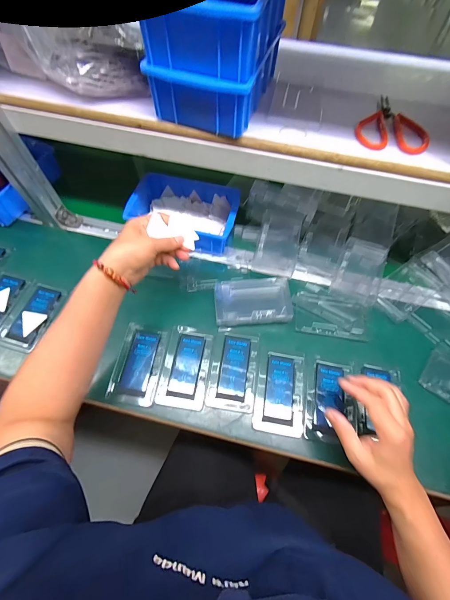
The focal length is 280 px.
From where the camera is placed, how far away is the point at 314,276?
1.788 feet

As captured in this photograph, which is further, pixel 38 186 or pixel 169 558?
pixel 38 186

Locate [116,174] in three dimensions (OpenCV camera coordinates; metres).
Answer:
(-0.341, -0.394, 0.873)

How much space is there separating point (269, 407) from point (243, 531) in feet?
0.58

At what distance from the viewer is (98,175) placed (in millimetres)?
855

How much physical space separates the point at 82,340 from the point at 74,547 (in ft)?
0.68

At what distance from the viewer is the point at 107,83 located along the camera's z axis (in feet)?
1.21

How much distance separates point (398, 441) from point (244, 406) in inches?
7.86

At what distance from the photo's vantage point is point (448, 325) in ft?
1.63

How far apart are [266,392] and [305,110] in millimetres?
415

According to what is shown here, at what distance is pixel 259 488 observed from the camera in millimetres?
598

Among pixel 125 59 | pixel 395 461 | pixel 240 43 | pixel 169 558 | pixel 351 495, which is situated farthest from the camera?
pixel 351 495

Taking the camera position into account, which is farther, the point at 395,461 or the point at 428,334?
the point at 428,334

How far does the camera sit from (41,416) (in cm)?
31.5

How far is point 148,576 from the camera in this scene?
0.20 m

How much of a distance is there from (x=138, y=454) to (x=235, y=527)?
1.10 meters

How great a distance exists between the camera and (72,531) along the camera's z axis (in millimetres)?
190

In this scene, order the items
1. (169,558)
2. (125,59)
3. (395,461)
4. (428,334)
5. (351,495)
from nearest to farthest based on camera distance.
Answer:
(169,558), (395,461), (125,59), (351,495), (428,334)

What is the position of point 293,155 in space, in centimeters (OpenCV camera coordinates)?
(9.1, -19.3, 37.1)

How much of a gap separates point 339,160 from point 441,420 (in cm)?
41.3

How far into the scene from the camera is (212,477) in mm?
527

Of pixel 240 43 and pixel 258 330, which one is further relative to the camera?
pixel 258 330

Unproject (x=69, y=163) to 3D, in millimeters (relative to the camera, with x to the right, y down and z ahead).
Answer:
(-446, -391, 803)
